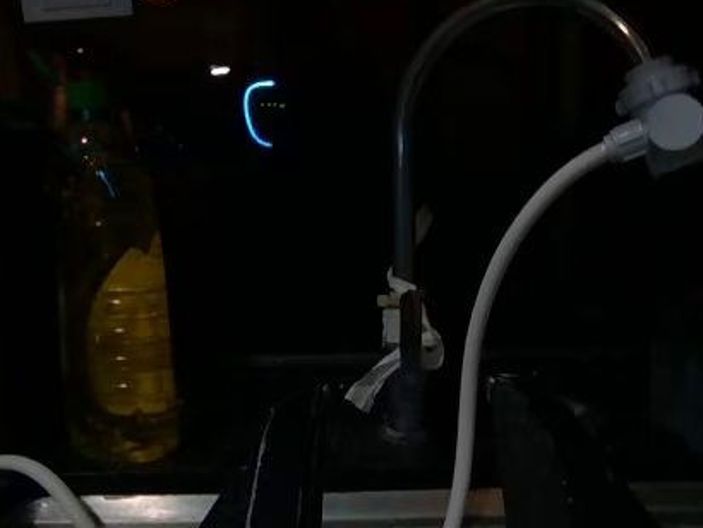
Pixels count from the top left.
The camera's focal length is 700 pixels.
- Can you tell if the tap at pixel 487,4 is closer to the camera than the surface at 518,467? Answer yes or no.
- No
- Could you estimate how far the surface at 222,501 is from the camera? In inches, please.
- The distance from the camera to the surface at 222,501 is 3.0 in.
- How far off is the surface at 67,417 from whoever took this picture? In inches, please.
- The distance between the lens and the surface at 67,417 is 20.8 in.
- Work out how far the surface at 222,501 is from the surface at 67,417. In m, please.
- From the surface at 222,501 to the surface at 67,417 it is 0.502 m.
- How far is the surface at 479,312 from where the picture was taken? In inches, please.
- Relative to the camera, the surface at 479,312 sits at a depth of 16.8 in.
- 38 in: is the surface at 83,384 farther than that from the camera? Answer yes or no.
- No
